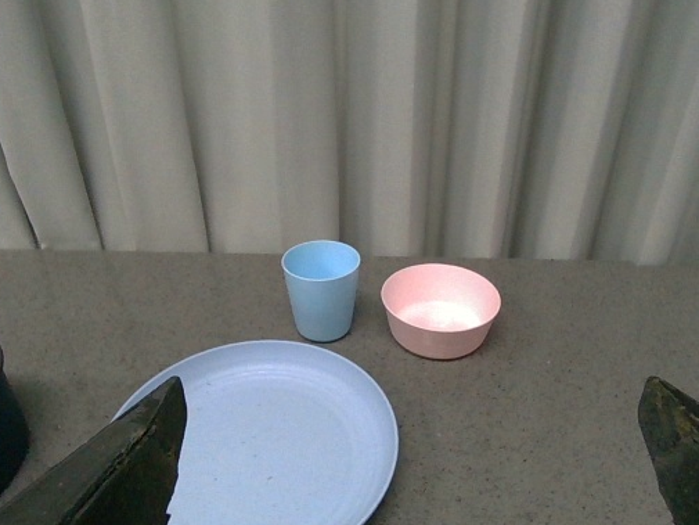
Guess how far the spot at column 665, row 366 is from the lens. Looks like 52.6 centimeters.
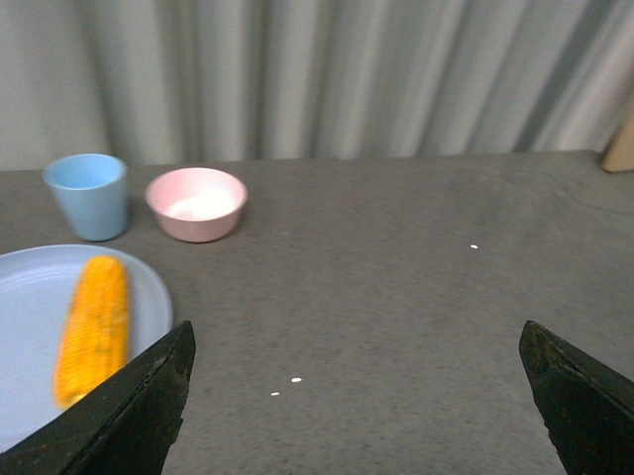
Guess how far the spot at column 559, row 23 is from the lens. Looks like 67.6 centimeters.
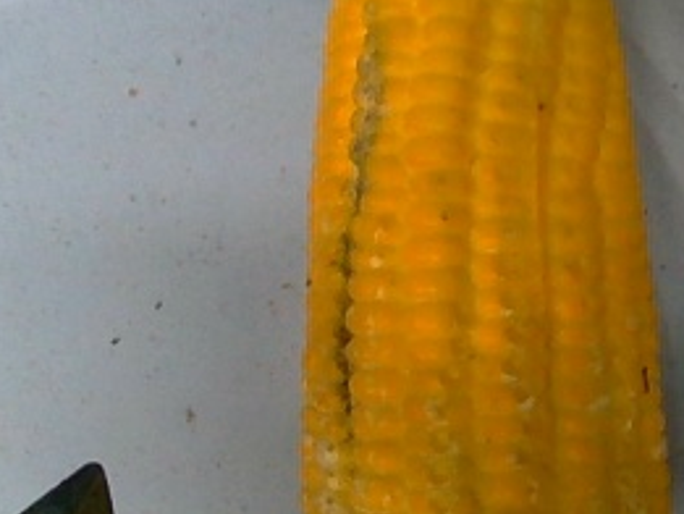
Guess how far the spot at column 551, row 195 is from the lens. Looks like 12.4 centimeters.
